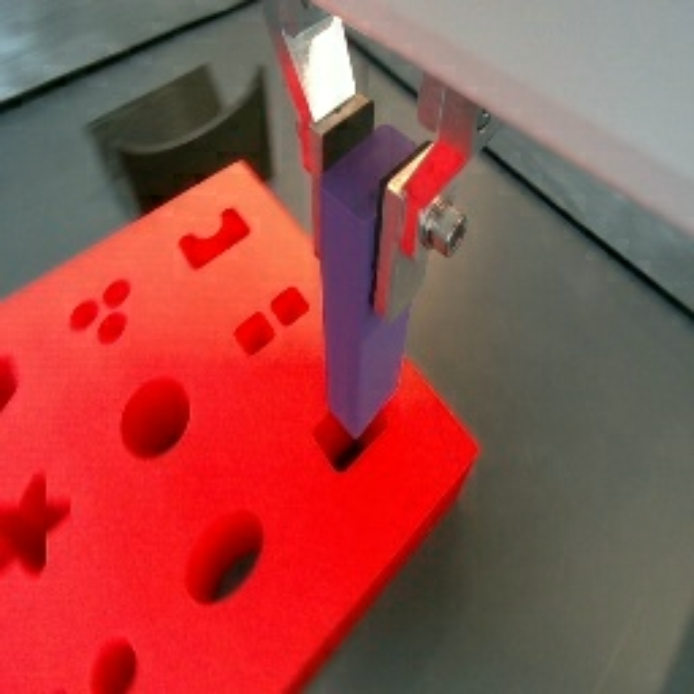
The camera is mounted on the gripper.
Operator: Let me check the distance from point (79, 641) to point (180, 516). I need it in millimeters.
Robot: ~51mm
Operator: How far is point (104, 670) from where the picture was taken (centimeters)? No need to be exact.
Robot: Estimated at 17cm.
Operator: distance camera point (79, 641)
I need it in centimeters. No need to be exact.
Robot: Around 17cm.
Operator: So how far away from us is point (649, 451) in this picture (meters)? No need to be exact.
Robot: Maybe 0.27m.
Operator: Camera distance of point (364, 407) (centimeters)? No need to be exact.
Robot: The camera is 19cm from point (364, 407).
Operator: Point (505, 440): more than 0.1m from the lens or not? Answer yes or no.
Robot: Yes
